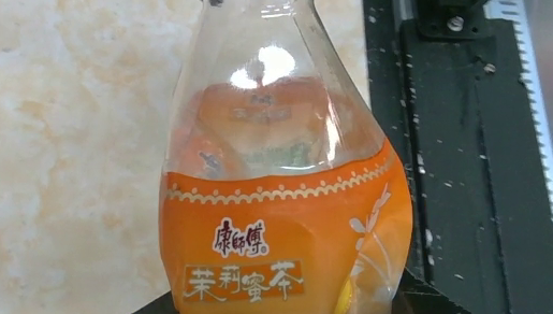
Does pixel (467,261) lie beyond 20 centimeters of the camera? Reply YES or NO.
YES

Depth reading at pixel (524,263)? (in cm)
about 37 centimeters

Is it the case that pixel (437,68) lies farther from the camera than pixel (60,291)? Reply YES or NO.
YES

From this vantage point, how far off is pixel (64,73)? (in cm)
about 39 centimeters

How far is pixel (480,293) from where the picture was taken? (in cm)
about 36 centimeters

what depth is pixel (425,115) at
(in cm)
about 41 centimeters

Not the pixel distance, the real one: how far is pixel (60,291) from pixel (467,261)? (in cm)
about 31 centimeters

